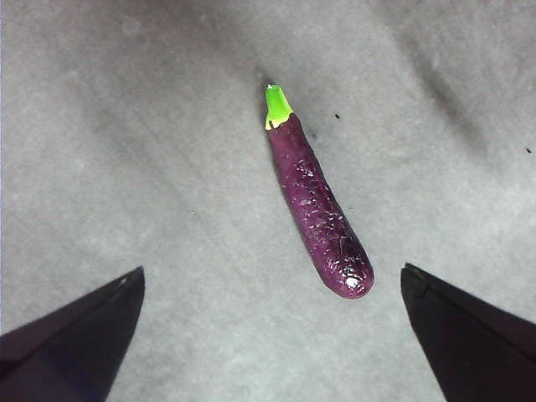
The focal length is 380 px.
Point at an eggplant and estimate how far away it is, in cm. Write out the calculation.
Location: (337, 253)
Edge pixels: (267, 113), (359, 297)
Size in the image = √((359 − 267)² + (297 − 113)²) = 206 px
True size ≈ 15.4 cm
Distance from the camera = focal length × true size / size in the image = 380 × 15.4 / 206 = 28.4 cm
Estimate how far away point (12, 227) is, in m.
0.30
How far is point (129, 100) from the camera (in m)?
0.30
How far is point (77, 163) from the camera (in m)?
0.30
